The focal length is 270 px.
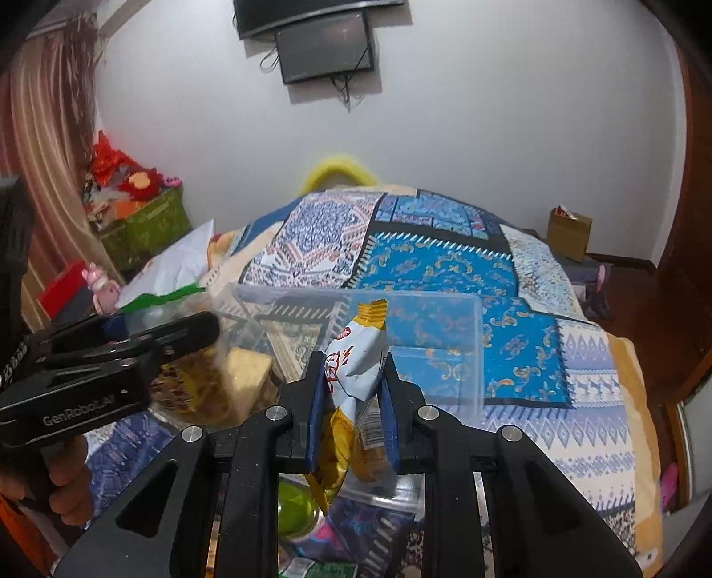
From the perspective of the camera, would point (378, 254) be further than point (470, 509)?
Yes

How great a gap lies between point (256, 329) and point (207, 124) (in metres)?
1.37

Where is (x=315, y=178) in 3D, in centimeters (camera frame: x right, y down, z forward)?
(-15.5, -55.5, 122.4)

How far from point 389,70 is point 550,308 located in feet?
3.63

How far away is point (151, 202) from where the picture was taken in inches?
46.04

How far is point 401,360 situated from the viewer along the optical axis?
25.5 centimetres

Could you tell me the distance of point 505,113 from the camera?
2.770 feet

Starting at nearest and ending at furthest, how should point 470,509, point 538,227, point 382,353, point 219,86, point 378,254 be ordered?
1. point 470,509
2. point 382,353
3. point 378,254
4. point 219,86
5. point 538,227

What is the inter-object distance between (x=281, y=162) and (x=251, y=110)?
326 millimetres

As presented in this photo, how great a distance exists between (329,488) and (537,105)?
1.40 meters

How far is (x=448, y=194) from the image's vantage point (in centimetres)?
117.1

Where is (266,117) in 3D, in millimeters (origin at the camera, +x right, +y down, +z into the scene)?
(-383, -842, 1064)

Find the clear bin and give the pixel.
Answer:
[436, 320]

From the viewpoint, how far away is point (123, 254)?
1.17 m

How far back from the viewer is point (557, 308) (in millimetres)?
294

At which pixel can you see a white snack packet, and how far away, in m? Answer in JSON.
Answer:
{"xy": [356, 360], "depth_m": 0.100}

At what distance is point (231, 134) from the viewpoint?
1.13 m

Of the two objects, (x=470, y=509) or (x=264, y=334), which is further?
(x=264, y=334)

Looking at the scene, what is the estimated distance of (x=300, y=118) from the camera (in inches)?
41.45
